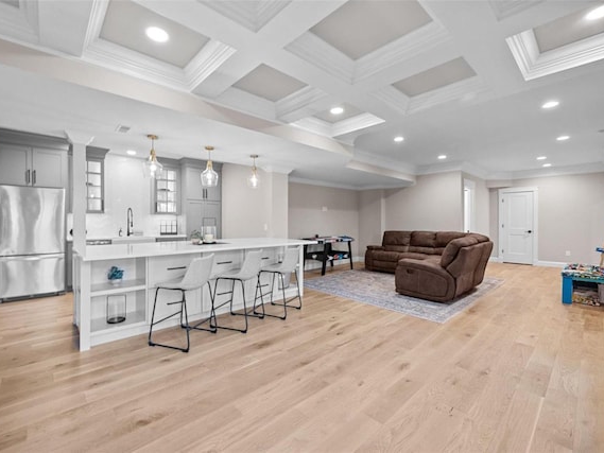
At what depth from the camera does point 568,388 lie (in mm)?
2203

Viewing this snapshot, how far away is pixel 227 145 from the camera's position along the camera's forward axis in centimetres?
408

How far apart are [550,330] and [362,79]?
345 cm

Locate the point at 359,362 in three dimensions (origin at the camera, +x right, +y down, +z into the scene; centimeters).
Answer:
(50, 120, 255)

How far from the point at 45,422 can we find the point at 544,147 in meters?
7.96

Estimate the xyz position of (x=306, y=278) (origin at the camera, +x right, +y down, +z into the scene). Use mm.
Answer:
(83, 1113, 6180)

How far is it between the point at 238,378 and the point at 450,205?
6533 mm

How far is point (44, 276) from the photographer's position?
14.0ft

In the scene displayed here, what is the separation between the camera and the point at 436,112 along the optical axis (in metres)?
3.62

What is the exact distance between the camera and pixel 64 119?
9.61 feet

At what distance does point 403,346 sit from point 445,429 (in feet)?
3.74

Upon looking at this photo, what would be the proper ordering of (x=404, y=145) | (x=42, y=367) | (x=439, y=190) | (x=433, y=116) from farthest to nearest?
(x=439, y=190), (x=404, y=145), (x=433, y=116), (x=42, y=367)

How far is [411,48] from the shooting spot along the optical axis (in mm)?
2288

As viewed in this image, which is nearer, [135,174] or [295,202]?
[135,174]

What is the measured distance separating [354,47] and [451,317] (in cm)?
330

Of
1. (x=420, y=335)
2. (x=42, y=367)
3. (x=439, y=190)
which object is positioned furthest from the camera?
(x=439, y=190)

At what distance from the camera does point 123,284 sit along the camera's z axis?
9.92ft

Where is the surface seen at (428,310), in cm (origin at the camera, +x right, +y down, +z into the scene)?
(172, 114, 400)

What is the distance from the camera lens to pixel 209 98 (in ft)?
9.72

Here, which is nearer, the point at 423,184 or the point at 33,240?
the point at 33,240

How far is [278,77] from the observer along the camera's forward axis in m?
2.91

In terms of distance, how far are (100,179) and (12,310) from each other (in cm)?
237

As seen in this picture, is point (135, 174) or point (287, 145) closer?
point (287, 145)
